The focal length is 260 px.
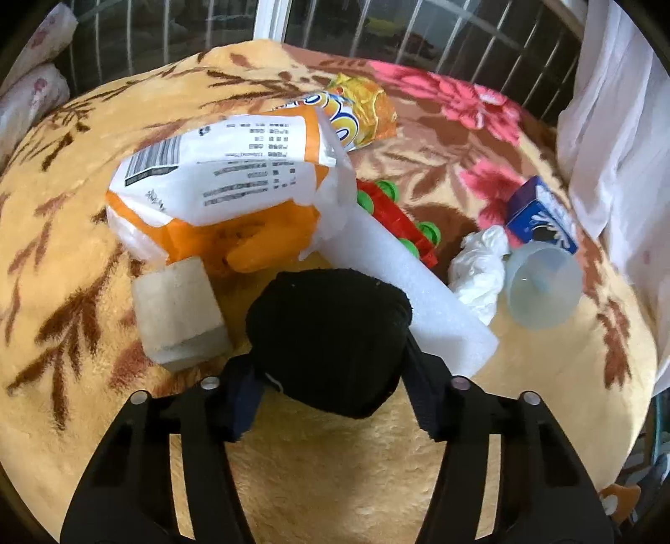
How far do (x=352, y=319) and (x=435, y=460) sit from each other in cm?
8.1

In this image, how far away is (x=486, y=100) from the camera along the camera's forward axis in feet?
1.292

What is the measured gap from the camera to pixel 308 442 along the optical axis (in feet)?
0.293

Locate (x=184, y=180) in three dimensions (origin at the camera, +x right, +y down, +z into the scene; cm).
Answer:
(-6.0, -3.5, 8.4)

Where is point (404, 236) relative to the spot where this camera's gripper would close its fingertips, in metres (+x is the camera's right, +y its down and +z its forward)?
(0.040, -0.055, 0.017)

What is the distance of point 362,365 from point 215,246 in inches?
3.01

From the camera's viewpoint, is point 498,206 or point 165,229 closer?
point 165,229

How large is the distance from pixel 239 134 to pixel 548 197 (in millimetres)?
257

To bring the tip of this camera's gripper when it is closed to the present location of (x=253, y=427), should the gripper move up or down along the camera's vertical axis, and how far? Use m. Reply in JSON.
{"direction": "down", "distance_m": 0.029}

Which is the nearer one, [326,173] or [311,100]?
[326,173]

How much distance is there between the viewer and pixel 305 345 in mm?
86

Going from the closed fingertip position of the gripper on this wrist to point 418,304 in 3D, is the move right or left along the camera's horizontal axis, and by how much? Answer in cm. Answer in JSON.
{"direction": "right", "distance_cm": 4.0}

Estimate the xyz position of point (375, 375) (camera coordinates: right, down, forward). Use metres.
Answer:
(0.013, 0.035, 0.082)

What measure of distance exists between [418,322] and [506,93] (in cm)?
79.8

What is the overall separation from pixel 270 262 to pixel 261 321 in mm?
23

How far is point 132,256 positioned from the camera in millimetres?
112

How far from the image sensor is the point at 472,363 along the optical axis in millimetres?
111

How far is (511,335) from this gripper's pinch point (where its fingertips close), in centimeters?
12.4

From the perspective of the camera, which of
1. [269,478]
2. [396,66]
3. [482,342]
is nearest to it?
[269,478]

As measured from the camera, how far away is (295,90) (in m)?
0.248

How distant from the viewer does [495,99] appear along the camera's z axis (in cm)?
39.9

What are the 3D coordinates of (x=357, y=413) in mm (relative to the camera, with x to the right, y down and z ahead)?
(7, 48, 78)

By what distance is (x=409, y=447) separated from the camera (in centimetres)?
9.2

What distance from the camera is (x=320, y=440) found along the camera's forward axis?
91 mm

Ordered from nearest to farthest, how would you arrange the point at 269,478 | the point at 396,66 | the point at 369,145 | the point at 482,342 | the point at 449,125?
the point at 269,478 < the point at 482,342 < the point at 369,145 < the point at 449,125 < the point at 396,66

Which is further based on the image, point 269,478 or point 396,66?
point 396,66

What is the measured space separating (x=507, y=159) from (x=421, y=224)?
0.941ft
